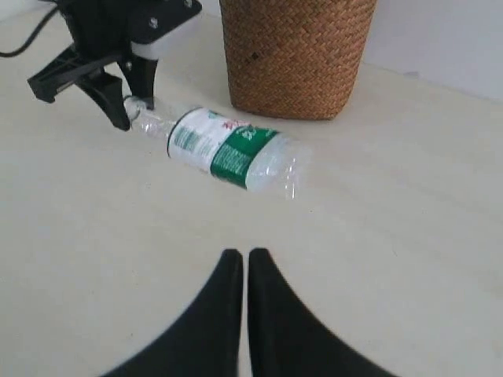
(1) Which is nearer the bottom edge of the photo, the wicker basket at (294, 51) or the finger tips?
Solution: the finger tips
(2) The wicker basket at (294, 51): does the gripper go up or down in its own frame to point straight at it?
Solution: up
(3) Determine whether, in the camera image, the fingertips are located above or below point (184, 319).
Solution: above
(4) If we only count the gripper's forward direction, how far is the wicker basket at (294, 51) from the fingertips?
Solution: about 16.3 in
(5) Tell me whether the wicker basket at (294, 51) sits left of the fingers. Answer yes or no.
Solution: no
